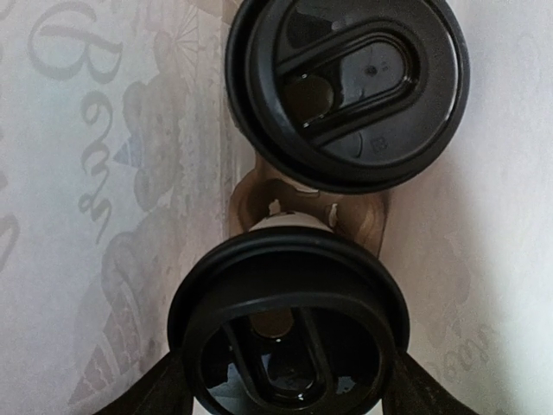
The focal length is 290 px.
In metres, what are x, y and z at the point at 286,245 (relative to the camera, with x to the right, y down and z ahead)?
(0.001, 0.010, 0.093)

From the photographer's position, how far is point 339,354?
86 mm

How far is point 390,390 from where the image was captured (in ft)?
0.27

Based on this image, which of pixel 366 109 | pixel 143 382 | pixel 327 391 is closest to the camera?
pixel 143 382

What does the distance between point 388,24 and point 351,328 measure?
118 mm

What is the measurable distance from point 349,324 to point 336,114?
7.8 centimetres

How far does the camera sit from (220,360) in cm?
8.5

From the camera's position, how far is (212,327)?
0.08m

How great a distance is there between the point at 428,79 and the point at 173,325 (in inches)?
5.59

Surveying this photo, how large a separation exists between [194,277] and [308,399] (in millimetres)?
58

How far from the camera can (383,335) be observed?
79 mm

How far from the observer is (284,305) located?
75 millimetres

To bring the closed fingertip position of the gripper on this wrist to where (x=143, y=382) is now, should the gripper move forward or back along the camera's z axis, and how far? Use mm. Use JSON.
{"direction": "back", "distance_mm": 27}

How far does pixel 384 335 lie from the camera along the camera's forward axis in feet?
0.26

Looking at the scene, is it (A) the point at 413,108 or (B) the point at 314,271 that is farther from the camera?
(A) the point at 413,108

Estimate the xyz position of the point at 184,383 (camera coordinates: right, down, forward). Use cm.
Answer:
(-3.5, 5.8, 8.5)

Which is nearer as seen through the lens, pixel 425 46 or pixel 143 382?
pixel 143 382

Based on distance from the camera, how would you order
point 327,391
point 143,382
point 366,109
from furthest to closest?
point 366,109 → point 327,391 → point 143,382

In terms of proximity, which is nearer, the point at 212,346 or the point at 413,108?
the point at 212,346

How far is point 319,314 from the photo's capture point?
3.29 inches

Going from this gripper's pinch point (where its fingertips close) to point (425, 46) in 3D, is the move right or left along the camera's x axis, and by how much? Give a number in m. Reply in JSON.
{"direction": "right", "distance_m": 0.060}

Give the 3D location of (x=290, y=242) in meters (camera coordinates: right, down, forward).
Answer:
(0.002, 0.008, 0.093)

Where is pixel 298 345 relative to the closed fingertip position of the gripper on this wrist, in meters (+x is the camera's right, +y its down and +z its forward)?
(0.004, -0.011, -0.005)

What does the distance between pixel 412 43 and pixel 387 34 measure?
0.01 meters

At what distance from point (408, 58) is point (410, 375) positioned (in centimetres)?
12.0

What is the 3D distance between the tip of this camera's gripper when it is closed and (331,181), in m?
0.08

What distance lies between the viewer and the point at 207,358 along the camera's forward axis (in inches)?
3.30
